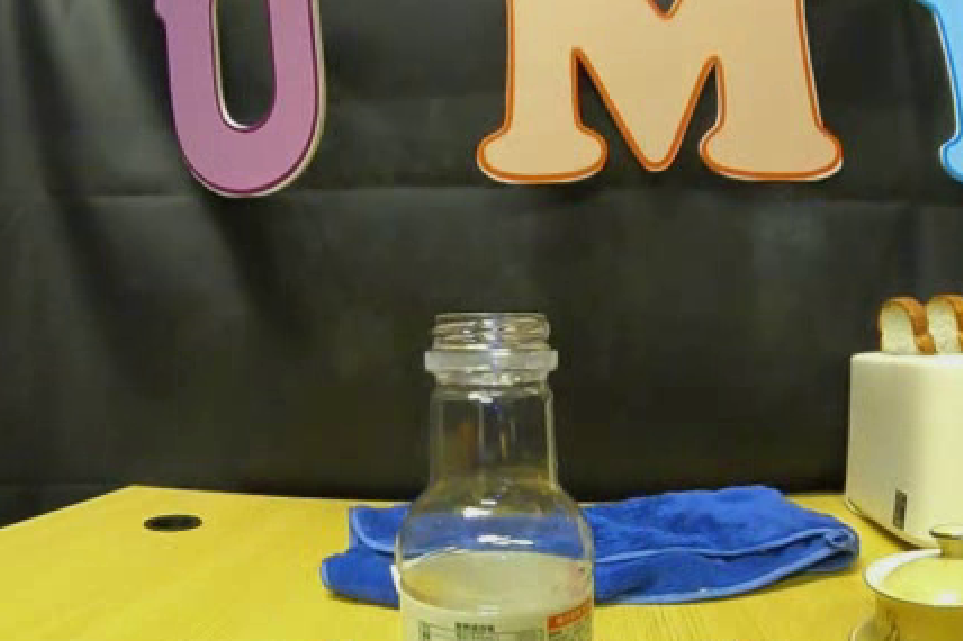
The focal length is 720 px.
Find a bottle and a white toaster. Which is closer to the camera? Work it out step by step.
Bottle: pixel (493, 538), depth ≈ 18.4 cm
White toaster: pixel (952, 414), depth ≈ 42.6 cm
Depths: 18.4 < 42.6
Closer: bottle
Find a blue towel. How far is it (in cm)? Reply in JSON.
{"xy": [691, 543], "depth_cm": 45.9}
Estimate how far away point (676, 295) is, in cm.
61.7
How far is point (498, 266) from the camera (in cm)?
61.6
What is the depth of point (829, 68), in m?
0.599
